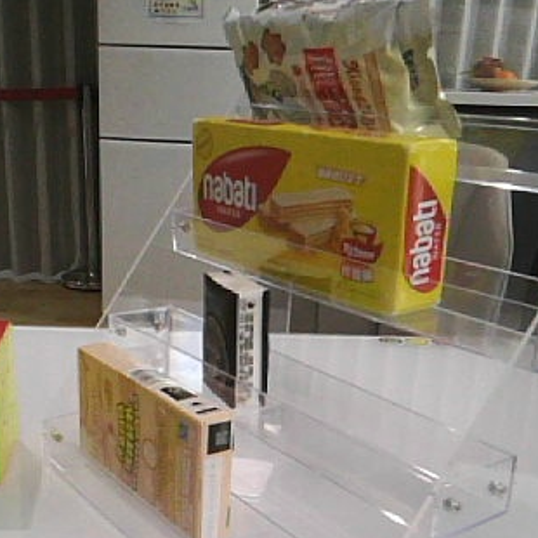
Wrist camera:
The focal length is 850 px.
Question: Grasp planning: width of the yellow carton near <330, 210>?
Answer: Around 9.3 centimetres.

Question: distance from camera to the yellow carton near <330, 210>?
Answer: Around 48.6 centimetres.

